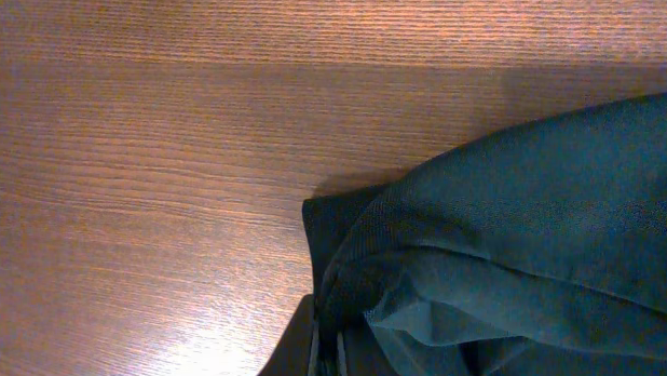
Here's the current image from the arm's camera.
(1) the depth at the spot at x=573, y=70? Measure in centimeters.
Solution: 19.2 centimeters.
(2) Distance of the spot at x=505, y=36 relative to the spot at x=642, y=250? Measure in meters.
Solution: 0.132 meters.
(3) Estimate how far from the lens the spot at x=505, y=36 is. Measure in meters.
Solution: 0.197 meters.
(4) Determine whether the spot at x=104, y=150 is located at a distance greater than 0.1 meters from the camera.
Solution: Yes.
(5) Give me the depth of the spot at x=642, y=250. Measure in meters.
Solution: 0.174 meters.
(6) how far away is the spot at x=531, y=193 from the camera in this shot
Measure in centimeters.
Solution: 17.5 centimeters.
